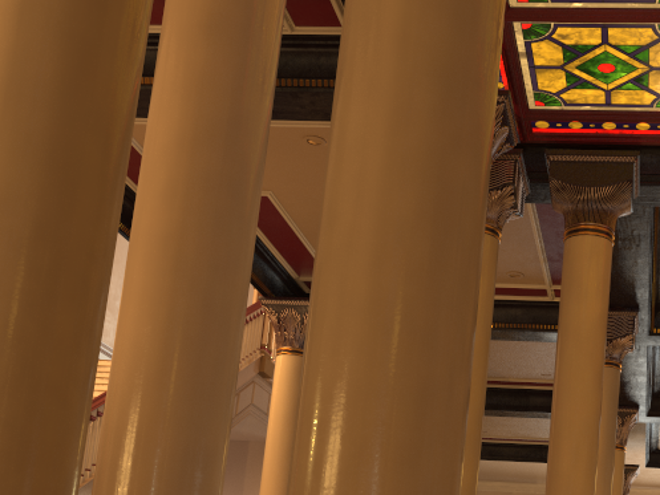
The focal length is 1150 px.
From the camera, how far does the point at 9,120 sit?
266 centimetres

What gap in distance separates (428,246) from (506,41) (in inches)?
215

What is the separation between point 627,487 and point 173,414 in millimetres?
16626

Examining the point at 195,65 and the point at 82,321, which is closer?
the point at 82,321

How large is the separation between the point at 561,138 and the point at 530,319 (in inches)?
157

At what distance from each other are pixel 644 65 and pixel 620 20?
61cm

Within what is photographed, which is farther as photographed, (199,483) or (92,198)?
(199,483)

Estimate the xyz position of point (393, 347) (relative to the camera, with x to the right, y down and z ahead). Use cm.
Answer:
(12, 19, 226)

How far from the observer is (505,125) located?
309 inches

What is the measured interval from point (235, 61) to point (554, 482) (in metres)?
4.83

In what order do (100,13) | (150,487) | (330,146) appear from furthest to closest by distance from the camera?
(150,487) → (100,13) → (330,146)

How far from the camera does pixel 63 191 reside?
2.63 metres

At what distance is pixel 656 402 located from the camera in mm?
15315

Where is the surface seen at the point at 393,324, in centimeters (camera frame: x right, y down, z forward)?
(12, 15, 228)

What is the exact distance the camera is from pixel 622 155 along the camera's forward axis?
8156mm

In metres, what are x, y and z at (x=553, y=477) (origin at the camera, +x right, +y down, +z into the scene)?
(1.50, 1.53, 7.63)

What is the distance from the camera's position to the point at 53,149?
8.67 ft

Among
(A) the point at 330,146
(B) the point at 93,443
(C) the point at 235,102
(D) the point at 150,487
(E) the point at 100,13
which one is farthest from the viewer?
(B) the point at 93,443

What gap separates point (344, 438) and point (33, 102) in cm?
101

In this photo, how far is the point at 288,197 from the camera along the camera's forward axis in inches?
416

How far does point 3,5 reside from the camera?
277 centimetres

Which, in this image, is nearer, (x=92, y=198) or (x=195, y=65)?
(x=92, y=198)

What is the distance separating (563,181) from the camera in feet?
27.0
